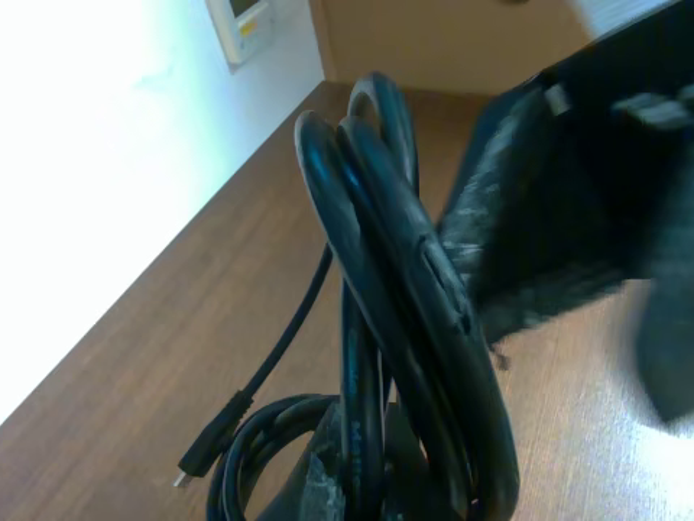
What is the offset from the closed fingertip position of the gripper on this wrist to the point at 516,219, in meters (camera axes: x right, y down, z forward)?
(0.040, -0.045, 0.026)

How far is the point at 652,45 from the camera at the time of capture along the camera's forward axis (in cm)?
10.3

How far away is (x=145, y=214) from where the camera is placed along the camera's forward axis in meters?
0.601

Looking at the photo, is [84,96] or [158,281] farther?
[158,281]

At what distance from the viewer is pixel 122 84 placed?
53.6 centimetres

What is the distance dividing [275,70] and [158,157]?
0.277 m

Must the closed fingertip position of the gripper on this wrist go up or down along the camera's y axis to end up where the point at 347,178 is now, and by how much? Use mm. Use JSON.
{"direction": "up", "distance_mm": 46}

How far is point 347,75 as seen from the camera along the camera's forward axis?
88.8 cm

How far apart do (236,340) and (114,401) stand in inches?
5.17

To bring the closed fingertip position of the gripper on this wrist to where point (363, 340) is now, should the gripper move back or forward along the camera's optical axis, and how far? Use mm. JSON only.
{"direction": "back", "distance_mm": 28}

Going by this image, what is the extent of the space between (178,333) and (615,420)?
44.4cm

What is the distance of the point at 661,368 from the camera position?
58mm

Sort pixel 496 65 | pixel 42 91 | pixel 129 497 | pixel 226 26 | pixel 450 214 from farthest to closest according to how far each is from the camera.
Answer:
pixel 496 65 > pixel 226 26 > pixel 42 91 > pixel 129 497 > pixel 450 214

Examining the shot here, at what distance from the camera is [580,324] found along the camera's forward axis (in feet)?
1.489

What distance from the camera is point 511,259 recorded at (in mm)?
120

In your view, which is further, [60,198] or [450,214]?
[60,198]

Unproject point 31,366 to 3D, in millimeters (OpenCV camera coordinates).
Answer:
(-330, 111, 507)

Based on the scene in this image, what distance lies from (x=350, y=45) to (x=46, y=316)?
0.640 meters

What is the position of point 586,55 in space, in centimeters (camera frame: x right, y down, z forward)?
(6.1, -5.2, 11.6)

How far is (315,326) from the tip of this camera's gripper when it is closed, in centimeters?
41.7

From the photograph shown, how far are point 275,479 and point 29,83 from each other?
0.426m

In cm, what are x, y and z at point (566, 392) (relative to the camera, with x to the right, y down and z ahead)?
(19.7, 11.9, 41.0)

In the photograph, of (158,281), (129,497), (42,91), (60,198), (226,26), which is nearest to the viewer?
(129,497)

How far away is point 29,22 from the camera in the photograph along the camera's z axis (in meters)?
0.442

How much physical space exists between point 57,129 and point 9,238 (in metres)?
0.116

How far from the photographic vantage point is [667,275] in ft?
0.195

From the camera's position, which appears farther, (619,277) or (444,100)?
(444,100)
